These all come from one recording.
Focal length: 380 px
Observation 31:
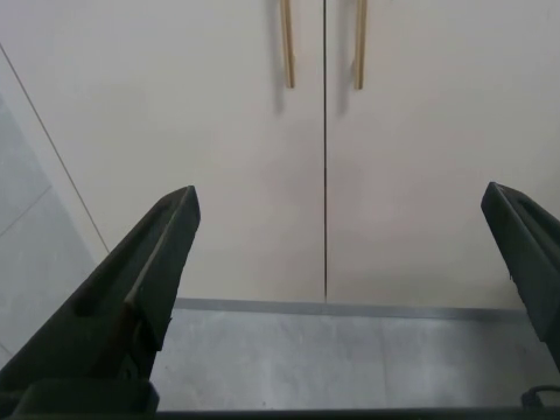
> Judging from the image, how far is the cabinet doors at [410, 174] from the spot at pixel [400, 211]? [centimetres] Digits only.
7.4
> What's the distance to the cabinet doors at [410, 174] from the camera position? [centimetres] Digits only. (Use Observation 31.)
56.6
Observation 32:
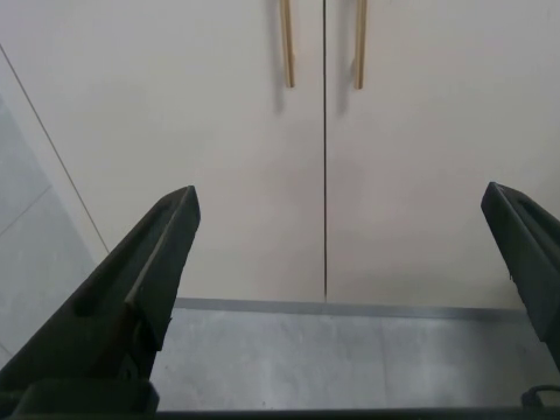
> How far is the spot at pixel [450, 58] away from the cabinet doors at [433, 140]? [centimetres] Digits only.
11.4
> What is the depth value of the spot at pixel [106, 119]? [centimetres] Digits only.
57.0
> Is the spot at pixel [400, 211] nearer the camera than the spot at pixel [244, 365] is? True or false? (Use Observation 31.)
True
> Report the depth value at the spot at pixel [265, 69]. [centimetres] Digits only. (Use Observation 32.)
49.3
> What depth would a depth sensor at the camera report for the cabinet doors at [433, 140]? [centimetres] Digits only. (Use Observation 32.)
52.5
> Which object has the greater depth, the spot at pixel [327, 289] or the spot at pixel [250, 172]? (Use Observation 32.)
spot at pixel [327, 289]
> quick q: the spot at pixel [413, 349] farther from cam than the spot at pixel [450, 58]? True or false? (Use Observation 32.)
True
